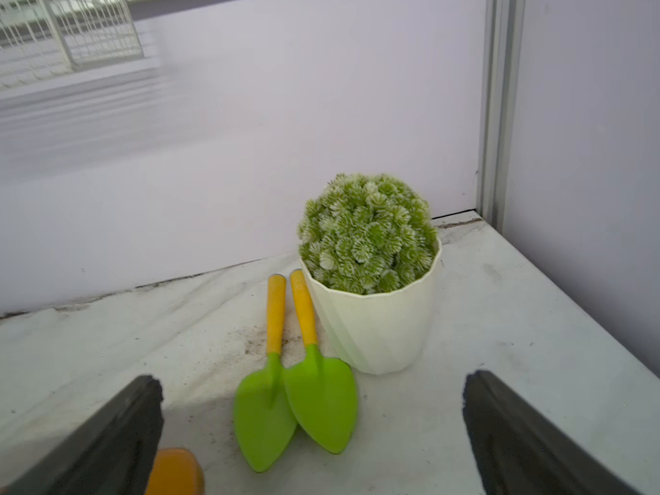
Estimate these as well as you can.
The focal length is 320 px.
> Align with the white plant pot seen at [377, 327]: left or right?
right
> What lateral correction lines the TCP up with the potted plant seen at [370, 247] (cm)?
right: 5.0
> Is the potted plant still farther away than 7 cm along the line the tool tip is pointing? Return a boolean.
True
> find the forward offset of the white plant pot from the fingertips along the gripper's axis
Answer in cm.
14.5
